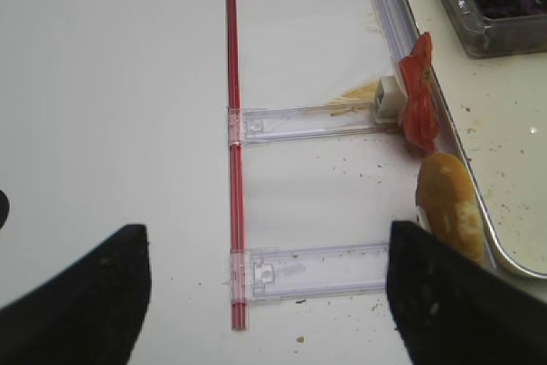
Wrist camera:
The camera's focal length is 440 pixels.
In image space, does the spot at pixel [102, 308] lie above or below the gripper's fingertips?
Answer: below
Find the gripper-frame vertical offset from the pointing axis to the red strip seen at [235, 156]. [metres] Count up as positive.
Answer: -0.077
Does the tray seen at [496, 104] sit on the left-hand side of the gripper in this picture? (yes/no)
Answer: no
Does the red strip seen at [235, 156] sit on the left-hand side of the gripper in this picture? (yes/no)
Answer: yes
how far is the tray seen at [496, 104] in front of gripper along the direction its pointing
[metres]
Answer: 0.287
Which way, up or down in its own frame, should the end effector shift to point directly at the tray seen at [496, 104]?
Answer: down
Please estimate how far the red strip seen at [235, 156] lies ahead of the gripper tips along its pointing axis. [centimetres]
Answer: 26.0
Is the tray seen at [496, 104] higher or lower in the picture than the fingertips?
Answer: higher
